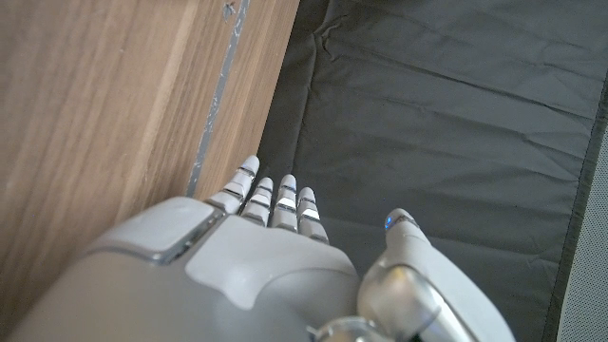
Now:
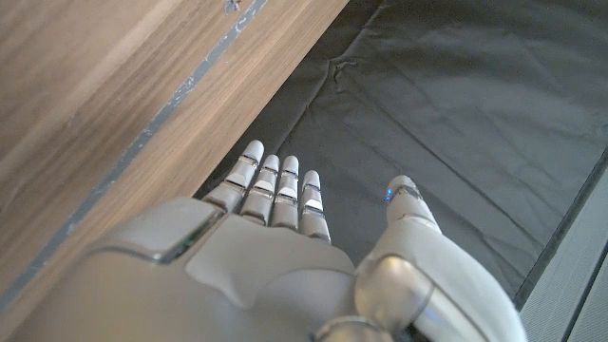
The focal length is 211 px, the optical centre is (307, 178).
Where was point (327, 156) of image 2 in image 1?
[344, 126]
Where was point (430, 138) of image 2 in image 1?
[439, 63]
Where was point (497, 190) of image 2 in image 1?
[526, 84]
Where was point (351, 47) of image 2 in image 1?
[328, 10]
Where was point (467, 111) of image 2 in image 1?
[467, 18]
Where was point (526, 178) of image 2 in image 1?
[553, 57]
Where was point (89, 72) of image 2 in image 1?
[148, 122]
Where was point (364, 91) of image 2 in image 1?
[357, 48]
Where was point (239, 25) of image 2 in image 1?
[237, 28]
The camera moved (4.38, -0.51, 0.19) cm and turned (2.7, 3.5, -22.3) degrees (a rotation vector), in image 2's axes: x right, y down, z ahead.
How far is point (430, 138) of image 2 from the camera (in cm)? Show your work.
In image 1: (439, 63)
Lens distortion: small, but non-square pixels can throw off triangulation
Depth ~ 55.8 cm
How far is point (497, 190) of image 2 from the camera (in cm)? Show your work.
In image 1: (526, 84)
Lens distortion: small, but non-square pixels can throw off triangulation
Depth ~ 58.0 cm
